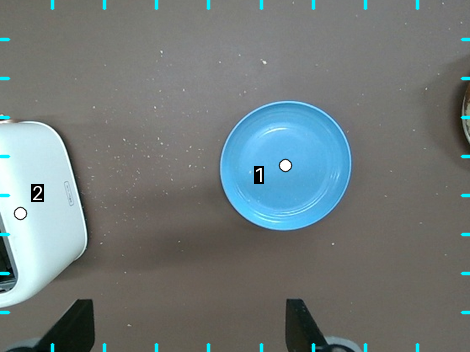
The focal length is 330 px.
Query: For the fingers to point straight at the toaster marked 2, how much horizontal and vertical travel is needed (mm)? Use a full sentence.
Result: The gripper is lined up with the toaster marked 2 once it moves 211 mm left and 8 mm up.
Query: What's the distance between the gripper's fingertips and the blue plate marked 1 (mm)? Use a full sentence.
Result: Measured from the fingertips, the blue plate marked 1 is 380 mm away.
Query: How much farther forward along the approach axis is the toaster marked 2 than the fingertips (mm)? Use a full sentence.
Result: In the gripper's forward direction, the gap from the tips to the toaster marked 2 measures 212 mm.
